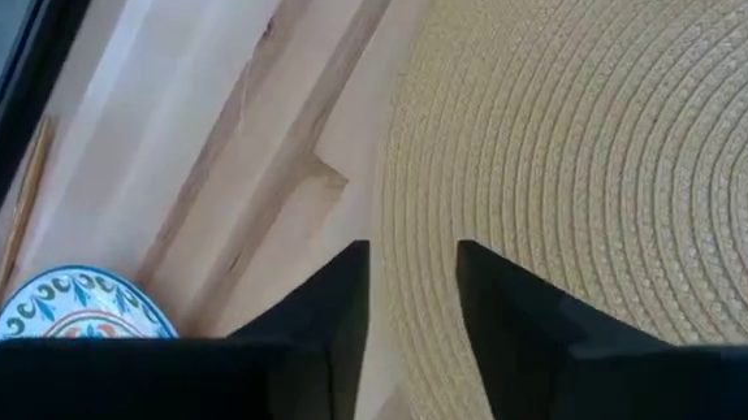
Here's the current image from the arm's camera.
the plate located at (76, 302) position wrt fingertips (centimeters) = left: 19, then down: 9, then forward: 11
